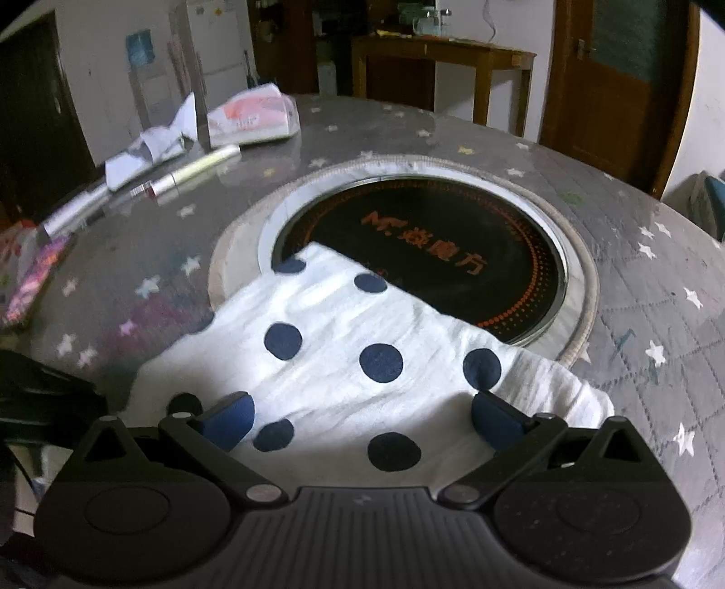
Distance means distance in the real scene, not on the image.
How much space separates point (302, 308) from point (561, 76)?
217.5 centimetres

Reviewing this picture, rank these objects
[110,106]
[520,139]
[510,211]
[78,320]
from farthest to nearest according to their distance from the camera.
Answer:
1. [110,106]
2. [520,139]
3. [510,211]
4. [78,320]

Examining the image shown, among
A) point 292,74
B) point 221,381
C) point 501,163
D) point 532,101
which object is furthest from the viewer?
point 292,74

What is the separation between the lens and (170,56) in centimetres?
215.7

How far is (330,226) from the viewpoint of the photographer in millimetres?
286

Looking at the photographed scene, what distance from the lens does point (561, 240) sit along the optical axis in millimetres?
263

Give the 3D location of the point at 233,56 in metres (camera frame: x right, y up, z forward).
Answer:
(-1.279, 2.563, 2.421)

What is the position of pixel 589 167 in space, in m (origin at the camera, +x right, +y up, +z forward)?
(0.334, 0.216, 0.377)

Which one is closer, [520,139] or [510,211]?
[510,211]

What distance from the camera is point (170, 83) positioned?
234.1 cm

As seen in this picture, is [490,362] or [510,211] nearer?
[490,362]

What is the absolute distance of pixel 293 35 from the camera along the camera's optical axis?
2492mm

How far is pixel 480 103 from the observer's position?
119.1cm

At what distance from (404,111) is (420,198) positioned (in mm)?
328

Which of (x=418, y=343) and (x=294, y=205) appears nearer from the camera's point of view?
(x=418, y=343)

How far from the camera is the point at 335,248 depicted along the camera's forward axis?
264 millimetres

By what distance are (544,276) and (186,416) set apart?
252 millimetres

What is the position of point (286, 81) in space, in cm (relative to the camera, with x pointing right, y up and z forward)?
(-81.7, 251.2, 292.0)

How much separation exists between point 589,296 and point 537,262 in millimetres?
53

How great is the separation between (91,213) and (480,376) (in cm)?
53.5

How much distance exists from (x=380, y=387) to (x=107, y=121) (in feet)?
12.210

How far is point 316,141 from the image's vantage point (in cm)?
42.6

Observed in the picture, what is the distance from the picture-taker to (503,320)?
0.687 feet
